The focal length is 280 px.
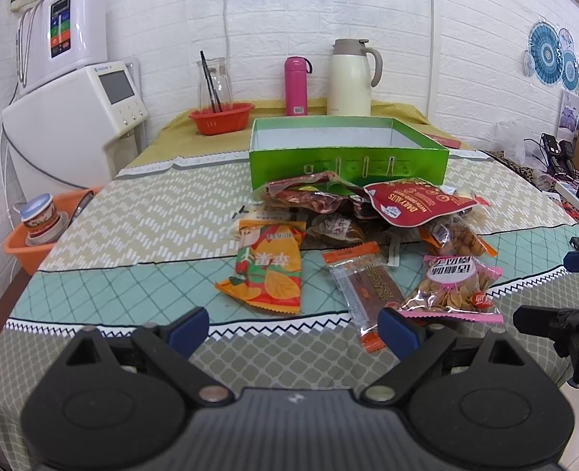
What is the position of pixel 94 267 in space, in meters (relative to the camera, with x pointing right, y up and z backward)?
(-0.228, -0.035, -0.272)

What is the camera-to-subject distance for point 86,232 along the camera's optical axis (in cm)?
33.6

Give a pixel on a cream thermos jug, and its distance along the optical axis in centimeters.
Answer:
(352, 80), 69.6 centimeters

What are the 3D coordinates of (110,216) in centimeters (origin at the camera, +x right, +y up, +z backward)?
(-27.3, 3.1, -37.0)

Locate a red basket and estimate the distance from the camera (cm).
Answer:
[221,118], 66.7 cm

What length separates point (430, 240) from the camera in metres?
0.258

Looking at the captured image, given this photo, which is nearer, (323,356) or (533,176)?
(323,356)

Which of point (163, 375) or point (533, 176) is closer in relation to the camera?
point (163, 375)

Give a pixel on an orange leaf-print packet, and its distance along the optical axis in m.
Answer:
(269, 272), 0.239 m

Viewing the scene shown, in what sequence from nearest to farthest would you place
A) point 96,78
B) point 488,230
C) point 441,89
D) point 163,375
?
point 163,375 → point 488,230 → point 96,78 → point 441,89

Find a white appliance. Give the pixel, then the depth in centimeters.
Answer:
[77,114], 53.8 centimeters

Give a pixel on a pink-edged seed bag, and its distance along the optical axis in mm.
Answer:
(455,289), 178 mm

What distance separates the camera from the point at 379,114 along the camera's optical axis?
33.08 inches

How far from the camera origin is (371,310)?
0.207 m

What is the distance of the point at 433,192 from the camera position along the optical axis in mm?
281

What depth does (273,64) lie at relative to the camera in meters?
0.756

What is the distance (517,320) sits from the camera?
0.133 m

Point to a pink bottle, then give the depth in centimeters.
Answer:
(295, 86), 73.4 centimeters

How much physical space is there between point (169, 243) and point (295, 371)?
210 millimetres

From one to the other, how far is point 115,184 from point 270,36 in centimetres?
61.6

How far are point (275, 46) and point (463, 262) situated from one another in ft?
2.683

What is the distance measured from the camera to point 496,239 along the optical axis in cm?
28.5

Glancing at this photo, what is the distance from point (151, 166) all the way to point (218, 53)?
455 mm
